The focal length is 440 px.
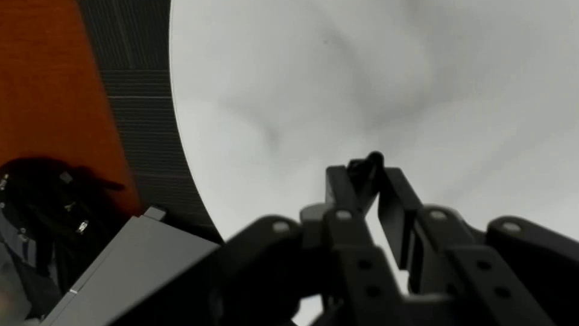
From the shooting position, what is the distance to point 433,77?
10.72 inches

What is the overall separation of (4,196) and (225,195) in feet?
4.474

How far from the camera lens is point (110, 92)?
1227mm

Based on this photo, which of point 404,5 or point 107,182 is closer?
point 404,5

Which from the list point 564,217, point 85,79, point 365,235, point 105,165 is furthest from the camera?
point 105,165

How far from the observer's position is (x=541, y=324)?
7.9cm

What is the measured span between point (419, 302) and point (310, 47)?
0.211 meters

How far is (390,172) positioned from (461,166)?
16.0 cm

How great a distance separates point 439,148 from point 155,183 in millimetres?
1169

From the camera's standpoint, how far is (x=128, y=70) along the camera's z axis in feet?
3.858

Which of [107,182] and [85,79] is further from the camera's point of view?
[107,182]

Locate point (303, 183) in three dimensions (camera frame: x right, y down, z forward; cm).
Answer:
(1.0, 1.5, 33.6)

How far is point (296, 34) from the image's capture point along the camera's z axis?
0.911ft

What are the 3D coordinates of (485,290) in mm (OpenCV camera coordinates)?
(39, 26, 91)

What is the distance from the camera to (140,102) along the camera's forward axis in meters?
1.215

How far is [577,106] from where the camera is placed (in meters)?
0.261

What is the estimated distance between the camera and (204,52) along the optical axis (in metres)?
0.297
